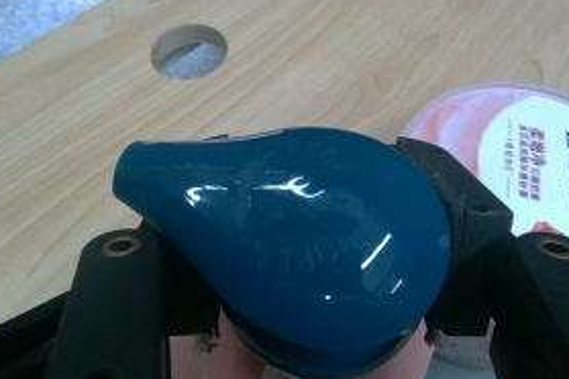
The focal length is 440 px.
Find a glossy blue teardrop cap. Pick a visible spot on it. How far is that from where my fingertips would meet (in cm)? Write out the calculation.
Where the fingertips would meet: pixel (309, 188), depth ≈ 11.4 cm
Glossy blue teardrop cap: pixel (298, 212), depth ≈ 6.9 cm
Ahead = object depth - fingertip depth = 6.9 - 11.4 = -4.5 cm
Right of the fingertips ≈ -0.5 cm
Down from the fingertips ≈ 0.1 cm
Total distance = sqrt(ahead^2 + right^2 + down^2) = sqrt((-4.5)^2 + (-0.5)^2 + 0.1^2) = 4.5 cm
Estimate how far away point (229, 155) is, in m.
0.077
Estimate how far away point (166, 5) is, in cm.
31.2
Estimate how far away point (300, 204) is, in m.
0.069
